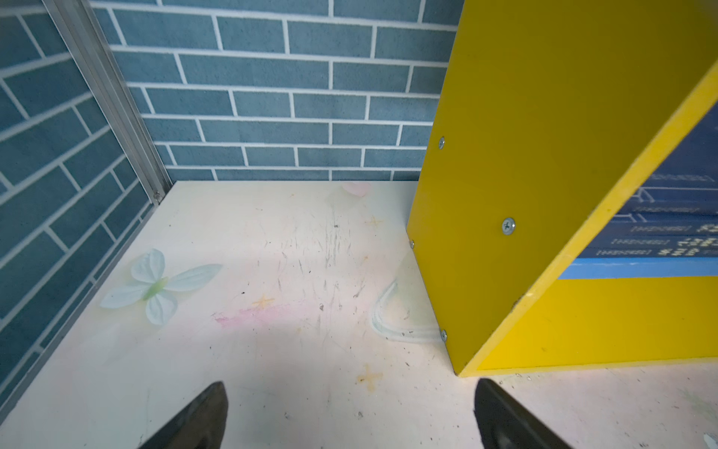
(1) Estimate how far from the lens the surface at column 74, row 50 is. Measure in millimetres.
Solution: 322 millimetres.
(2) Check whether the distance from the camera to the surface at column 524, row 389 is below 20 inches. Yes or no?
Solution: Yes.
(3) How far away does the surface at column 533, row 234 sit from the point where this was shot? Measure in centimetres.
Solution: 14.7 centimetres.
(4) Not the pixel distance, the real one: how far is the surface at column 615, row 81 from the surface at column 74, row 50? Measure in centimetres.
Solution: 53.7 centimetres.
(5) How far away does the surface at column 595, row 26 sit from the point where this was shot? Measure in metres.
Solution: 0.114 metres.
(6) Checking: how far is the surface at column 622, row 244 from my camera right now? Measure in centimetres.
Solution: 13.4 centimetres.
